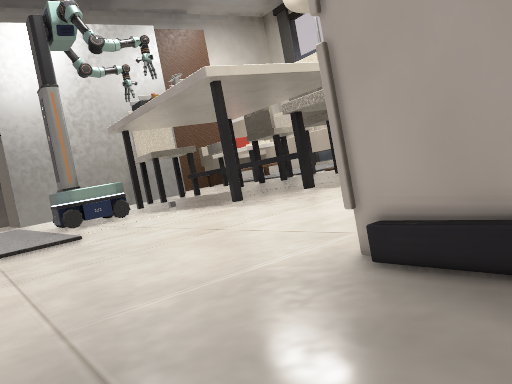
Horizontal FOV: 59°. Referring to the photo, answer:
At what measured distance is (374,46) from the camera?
0.65 metres

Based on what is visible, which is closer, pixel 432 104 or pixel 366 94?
pixel 432 104

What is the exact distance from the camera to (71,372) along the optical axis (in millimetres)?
479

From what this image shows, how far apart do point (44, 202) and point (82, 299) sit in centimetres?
457.6

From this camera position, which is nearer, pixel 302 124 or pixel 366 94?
pixel 366 94

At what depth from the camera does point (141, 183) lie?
5.55m

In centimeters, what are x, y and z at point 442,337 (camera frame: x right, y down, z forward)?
(16.4, 12.8, 39.9)

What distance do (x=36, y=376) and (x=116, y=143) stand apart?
5183 mm

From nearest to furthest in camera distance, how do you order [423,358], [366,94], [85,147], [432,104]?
[423,358] → [432,104] → [366,94] → [85,147]

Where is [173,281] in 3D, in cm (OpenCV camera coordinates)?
(-15.0, 16.3, 82.6)

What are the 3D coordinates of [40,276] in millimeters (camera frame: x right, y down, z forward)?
(-563, 221, 1184)

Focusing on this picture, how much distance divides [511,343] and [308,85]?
3156mm

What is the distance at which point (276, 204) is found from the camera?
6.466 ft

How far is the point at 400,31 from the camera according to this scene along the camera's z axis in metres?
0.61

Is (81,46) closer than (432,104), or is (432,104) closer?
(432,104)

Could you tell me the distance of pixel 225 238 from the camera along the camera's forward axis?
4.075 ft

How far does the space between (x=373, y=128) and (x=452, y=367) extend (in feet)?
1.34

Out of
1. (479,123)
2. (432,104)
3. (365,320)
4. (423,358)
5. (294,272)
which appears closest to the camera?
(423,358)

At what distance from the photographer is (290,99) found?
3952 millimetres

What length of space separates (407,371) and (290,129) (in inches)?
159.79

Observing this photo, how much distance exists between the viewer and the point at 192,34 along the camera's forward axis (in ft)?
24.09

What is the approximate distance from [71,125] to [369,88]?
5039 mm

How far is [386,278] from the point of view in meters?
0.60
